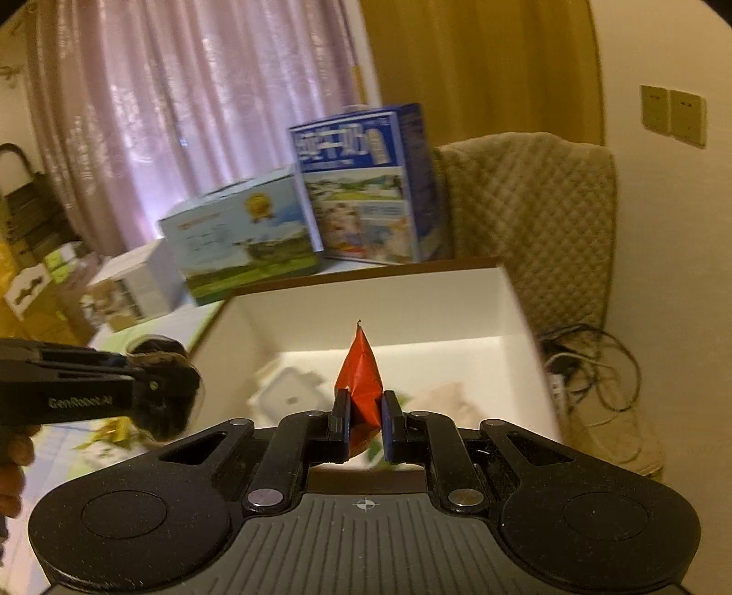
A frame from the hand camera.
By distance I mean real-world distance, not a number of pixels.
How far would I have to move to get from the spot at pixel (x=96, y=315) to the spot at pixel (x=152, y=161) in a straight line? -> Around 0.792 m.
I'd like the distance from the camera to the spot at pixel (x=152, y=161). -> It's 1.308 m away.
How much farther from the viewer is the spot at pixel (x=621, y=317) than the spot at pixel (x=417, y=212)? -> by 0.129 m
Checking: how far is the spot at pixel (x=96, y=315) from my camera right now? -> 1.055 m or so.
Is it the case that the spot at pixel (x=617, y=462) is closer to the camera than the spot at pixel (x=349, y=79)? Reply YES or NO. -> YES.
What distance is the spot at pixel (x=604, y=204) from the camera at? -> I'd estimate 0.599 m.
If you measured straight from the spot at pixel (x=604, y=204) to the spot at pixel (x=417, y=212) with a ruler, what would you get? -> roughly 0.459 m
